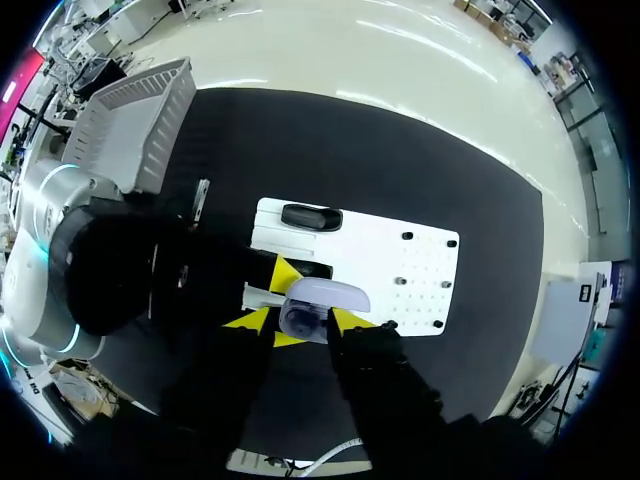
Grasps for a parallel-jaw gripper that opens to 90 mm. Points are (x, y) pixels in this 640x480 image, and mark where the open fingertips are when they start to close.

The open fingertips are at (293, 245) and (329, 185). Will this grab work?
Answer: No

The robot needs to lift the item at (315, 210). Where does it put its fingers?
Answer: [[278, 212], [343, 227]]

